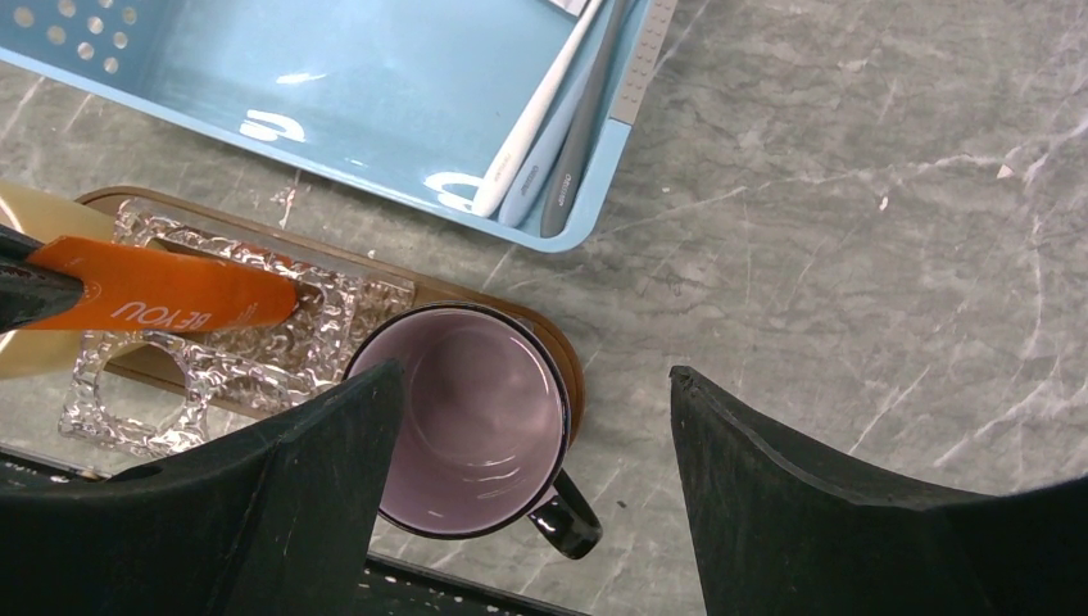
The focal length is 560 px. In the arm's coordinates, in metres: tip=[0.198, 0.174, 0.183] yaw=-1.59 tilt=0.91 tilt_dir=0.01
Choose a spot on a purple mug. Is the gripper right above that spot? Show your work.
Purple mug: pixel (477, 475)
Where the gripper would land: (546, 361)
Offset right in the picture ≈ -0.037 m
Offset up in the picture ≈ -0.060 m
Picture right, in the arm's axes = (cos(yaw), sin(yaw)) = (cos(-1.59), sin(-1.59)) = (-0.019, -1.000)
Picture up, in the arm's axes = (-sin(yaw), cos(yaw)) = (1.000, -0.019)
Move = offset right × picture right + offset up × picture up = -0.037 × (-0.019, -1.000) + (-0.060) × (1.000, -0.019) = (-0.059, 0.038) m
Goal = tip + move = (0.198, 0.174) + (-0.059, 0.038) = (0.139, 0.212) m
Length of the move = √((-0.059)² + 0.038²) = 0.070 m
Lined up (within 0.02 m)? 0.070 ≥ 0.02, so no
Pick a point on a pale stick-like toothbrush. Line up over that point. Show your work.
Pale stick-like toothbrush: pixel (508, 161)
Where the gripper would land: (546, 361)
Offset right in the picture ≈ -0.026 m
Offset up in the picture ≈ 0.108 m
Picture right, in the arm's axes = (cos(yaw), sin(yaw)) = (cos(-1.59), sin(-1.59)) = (-0.019, -1.000)
Picture up, in the arm's axes = (-sin(yaw), cos(yaw)) = (1.000, -0.019)
Move = offset right × picture right + offset up × picture up = -0.026 × (-0.019, -1.000) + 0.108 × (1.000, -0.019) = (0.108, 0.024) m
Goal = tip + move = (0.198, 0.174) + (0.108, 0.024) = (0.306, 0.198) m
Length of the move = √(0.108² + 0.024²) = 0.111 m
Lined up before moving (within 0.02 m)? 0.111 ≥ 0.02, so no
